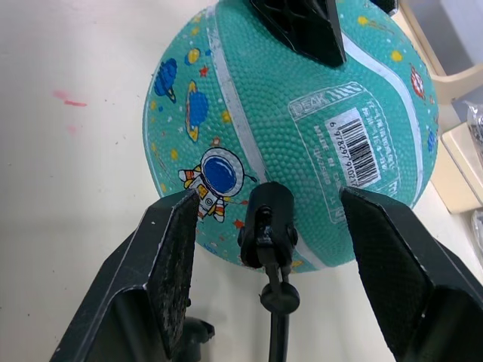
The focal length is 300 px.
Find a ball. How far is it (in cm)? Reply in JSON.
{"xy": [244, 113], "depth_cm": 11.0}
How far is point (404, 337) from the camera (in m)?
0.07
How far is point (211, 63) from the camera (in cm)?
11.6
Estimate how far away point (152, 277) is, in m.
0.06
